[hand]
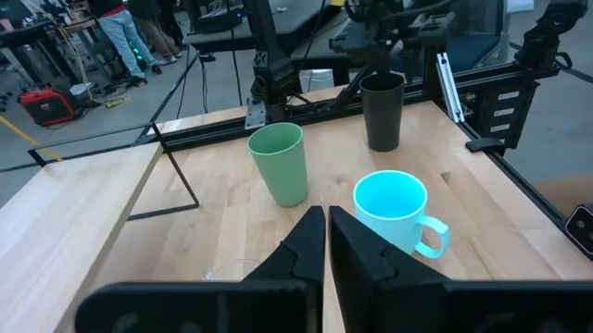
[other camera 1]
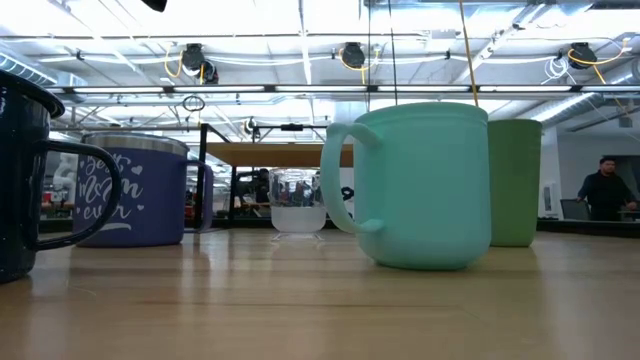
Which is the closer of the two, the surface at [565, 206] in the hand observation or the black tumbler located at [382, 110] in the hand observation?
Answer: The black tumbler located at [382, 110] in the hand observation is in front.
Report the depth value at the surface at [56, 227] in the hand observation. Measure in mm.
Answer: Estimated at 343 millimetres.
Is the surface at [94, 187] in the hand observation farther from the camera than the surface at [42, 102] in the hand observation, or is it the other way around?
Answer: The surface at [42, 102] in the hand observation lies farther out.
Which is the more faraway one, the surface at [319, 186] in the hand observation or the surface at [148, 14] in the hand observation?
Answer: The more distant is the surface at [148, 14] in the hand observation.
